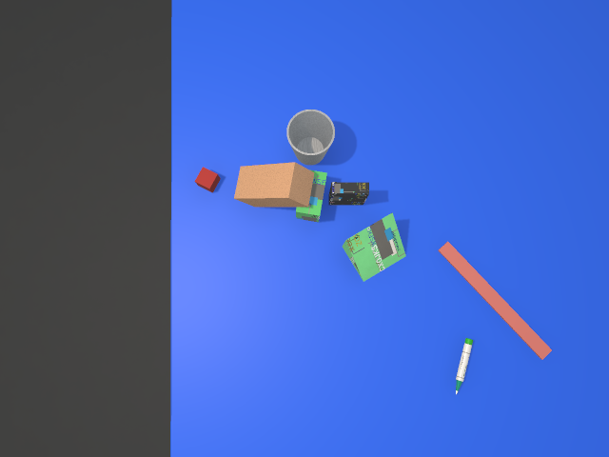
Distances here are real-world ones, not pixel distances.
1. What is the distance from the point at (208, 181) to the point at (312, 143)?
18cm.
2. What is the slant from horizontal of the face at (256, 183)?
38 degrees.
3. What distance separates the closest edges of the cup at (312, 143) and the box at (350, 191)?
5cm.
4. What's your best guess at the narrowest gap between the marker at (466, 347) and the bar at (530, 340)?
6cm.
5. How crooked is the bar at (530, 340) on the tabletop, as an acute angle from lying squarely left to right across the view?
48 degrees.
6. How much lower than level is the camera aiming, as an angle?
80 degrees.
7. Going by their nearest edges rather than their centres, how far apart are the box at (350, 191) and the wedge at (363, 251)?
4cm.
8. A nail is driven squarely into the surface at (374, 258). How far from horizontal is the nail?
42 degrees.
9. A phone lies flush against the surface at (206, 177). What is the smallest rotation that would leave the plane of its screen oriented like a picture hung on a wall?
90 degrees.
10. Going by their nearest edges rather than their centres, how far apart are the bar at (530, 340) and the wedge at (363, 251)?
5cm.
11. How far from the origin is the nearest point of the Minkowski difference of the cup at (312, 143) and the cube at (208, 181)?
13cm.
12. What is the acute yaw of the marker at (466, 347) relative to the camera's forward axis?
17 degrees.
